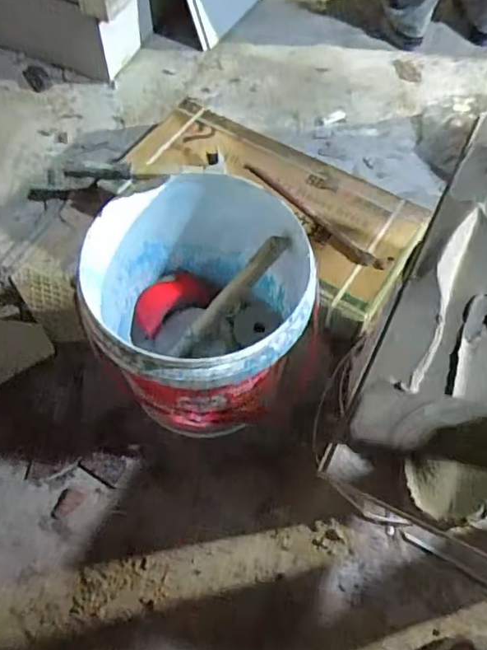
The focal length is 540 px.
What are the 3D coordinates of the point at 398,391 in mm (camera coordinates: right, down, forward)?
(165, 71, 578)

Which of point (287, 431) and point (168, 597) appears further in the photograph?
point (287, 431)

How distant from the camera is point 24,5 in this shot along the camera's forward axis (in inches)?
46.64

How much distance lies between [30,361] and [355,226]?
67.7 cm

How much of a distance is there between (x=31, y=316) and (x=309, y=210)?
0.59 meters

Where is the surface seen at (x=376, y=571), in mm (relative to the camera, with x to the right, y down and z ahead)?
(215, 399, 880)

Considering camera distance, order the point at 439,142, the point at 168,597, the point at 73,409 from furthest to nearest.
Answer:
1. the point at 439,142
2. the point at 73,409
3. the point at 168,597

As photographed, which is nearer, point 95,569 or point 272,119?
point 95,569

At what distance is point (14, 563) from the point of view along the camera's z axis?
871 millimetres

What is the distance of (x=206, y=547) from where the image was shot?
2.940 ft

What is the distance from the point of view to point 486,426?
1.687ft

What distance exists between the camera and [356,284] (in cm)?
105.4

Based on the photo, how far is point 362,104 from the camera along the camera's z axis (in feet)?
4.52

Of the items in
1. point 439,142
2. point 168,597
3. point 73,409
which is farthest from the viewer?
point 439,142

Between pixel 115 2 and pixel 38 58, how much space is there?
251 mm

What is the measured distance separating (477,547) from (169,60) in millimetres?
1284

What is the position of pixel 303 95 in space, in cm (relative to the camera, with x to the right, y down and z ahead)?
(15.1, -57.9, 138.0)

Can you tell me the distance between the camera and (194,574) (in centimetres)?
87.6

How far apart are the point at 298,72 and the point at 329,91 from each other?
3.87 inches

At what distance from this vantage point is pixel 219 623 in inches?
33.42

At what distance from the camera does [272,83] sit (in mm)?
1382

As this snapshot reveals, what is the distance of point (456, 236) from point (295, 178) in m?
0.51

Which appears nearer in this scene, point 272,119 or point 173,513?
point 173,513
